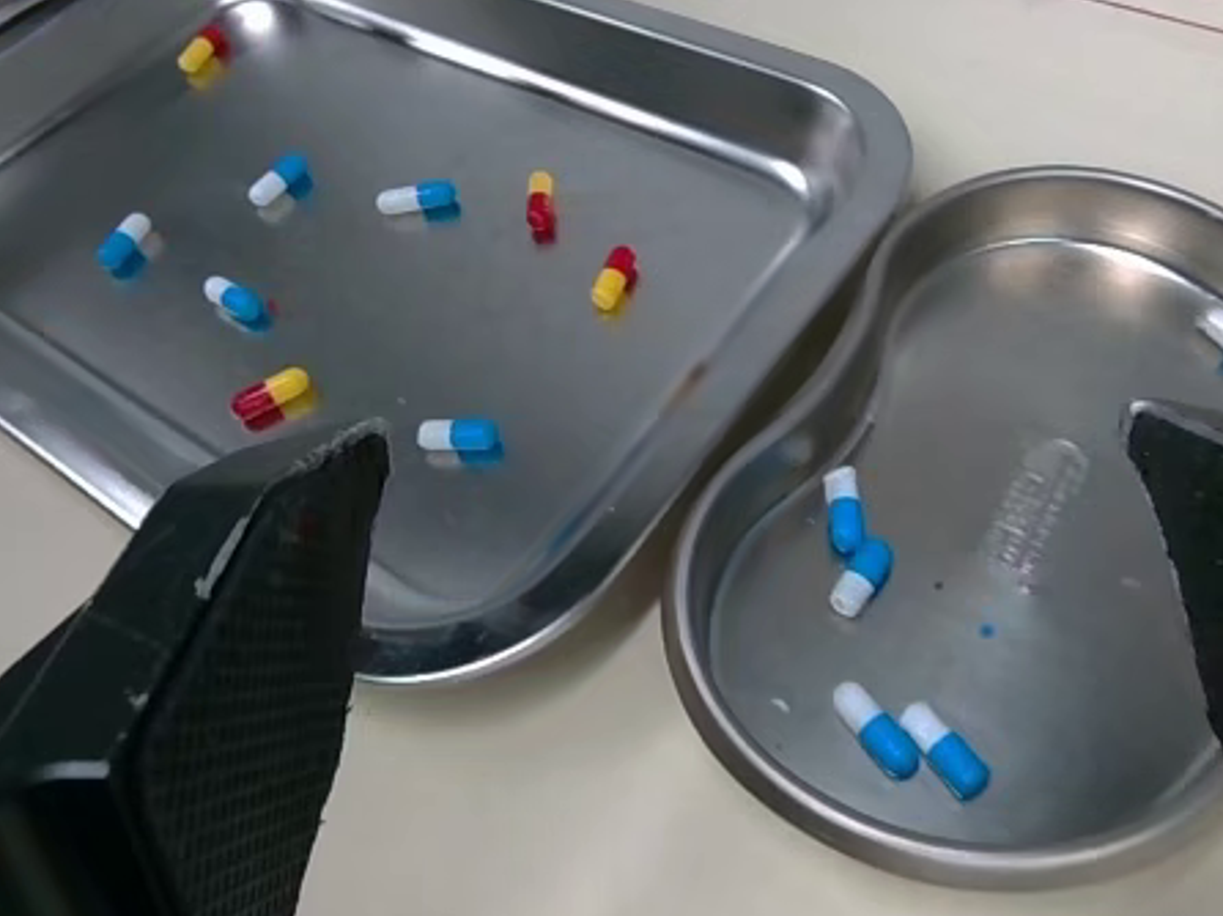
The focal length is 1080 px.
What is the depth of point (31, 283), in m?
0.324
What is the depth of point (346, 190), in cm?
33.4
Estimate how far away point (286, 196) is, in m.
0.336
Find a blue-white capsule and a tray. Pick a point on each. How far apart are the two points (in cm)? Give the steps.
Blue-white capsule: pixel (867, 569), depth ≈ 22.1 cm
Tray: pixel (1032, 300), depth ≈ 26.6 cm
Difference across the image ≈ 7.7 cm
Depth difference = 26.6 − 22.1 = 4.5 cm
Total distance = √(difference across the image² + depth difference²) = √(7.7² + 4.5²) = 8.9 cm
